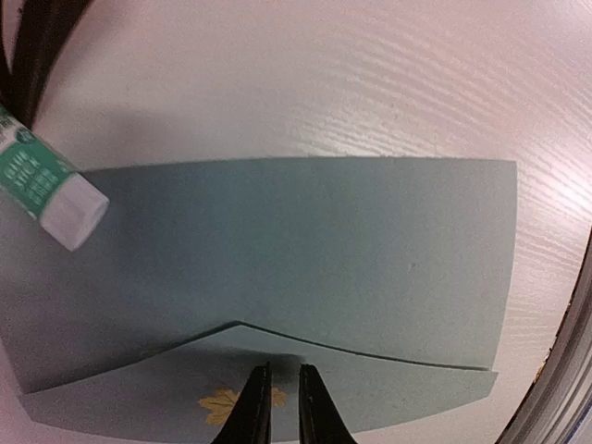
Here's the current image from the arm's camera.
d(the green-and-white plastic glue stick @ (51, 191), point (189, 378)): 8.0 cm
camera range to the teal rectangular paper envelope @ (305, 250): 10.1 cm
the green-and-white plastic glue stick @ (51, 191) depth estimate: 7.2 cm
